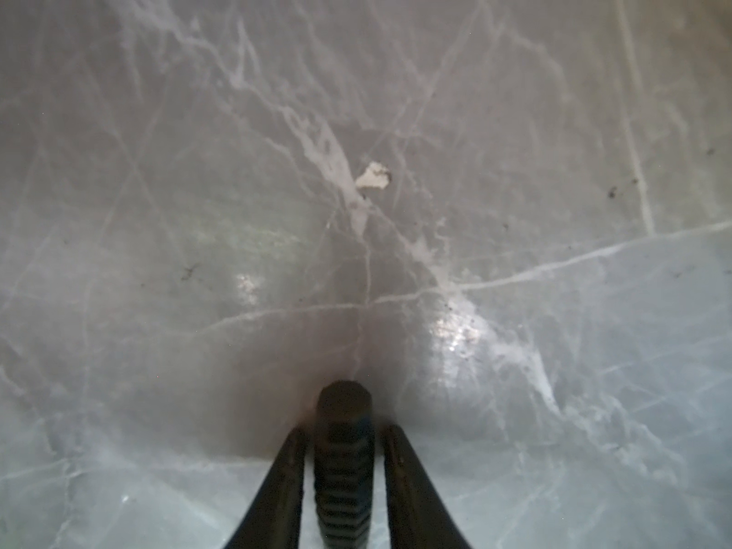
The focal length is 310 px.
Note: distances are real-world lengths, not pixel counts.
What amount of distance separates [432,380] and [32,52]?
0.123 metres

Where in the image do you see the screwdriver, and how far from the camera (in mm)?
[344, 476], 81 mm

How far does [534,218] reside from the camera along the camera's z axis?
80 mm

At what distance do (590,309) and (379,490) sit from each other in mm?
84

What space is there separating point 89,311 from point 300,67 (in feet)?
0.268

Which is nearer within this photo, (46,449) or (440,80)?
(440,80)

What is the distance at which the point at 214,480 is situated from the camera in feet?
0.327

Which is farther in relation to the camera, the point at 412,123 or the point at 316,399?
the point at 316,399

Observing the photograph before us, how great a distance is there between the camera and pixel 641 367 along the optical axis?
94 mm

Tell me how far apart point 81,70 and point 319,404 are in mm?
93

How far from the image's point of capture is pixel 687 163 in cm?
7.8

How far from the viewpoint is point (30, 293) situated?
3.07 inches

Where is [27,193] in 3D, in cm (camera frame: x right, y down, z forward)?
(-8.3, -1.9, 7.1)

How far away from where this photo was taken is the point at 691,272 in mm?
86

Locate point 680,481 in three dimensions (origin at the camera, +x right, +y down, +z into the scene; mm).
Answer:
(105, 64, 109)

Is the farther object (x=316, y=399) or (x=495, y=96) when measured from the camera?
(x=316, y=399)

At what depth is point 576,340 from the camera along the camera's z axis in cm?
9.1

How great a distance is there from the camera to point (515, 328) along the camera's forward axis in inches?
3.50
